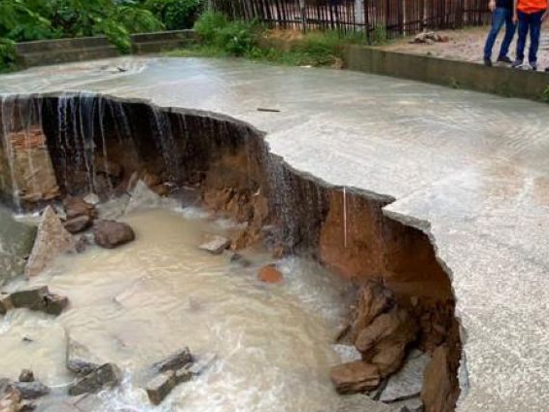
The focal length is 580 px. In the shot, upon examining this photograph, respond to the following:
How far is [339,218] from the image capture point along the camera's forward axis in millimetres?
4960

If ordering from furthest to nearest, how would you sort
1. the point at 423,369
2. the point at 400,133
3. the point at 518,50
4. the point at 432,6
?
1. the point at 432,6
2. the point at 518,50
3. the point at 400,133
4. the point at 423,369

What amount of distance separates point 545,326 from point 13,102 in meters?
7.03

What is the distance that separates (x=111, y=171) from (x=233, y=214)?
225 centimetres

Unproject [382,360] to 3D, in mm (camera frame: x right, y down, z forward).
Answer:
(771, 1092, 3998)

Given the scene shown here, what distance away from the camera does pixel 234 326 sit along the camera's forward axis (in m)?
4.89

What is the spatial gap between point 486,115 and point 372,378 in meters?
3.63

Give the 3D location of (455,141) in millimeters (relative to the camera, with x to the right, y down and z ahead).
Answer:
(1739, -624, 5297)

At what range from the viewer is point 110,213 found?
7.75 meters

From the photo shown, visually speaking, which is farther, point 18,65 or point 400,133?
point 18,65

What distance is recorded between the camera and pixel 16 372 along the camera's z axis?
4778 millimetres

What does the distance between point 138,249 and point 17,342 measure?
1.64 m

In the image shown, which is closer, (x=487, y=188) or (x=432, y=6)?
(x=487, y=188)

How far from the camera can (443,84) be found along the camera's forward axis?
7776mm

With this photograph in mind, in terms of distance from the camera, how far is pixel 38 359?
16.1 ft

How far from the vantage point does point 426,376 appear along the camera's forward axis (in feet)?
11.7

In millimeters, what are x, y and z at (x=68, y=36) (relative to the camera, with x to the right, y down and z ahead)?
(-3395, -2921, 10845)

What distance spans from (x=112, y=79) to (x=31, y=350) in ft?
15.8

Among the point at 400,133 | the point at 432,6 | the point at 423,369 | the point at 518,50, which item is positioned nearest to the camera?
the point at 423,369

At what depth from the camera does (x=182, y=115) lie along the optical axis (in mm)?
7268

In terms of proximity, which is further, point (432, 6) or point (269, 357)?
point (432, 6)

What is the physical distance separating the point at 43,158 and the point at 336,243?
4.53m

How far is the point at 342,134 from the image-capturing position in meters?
5.62
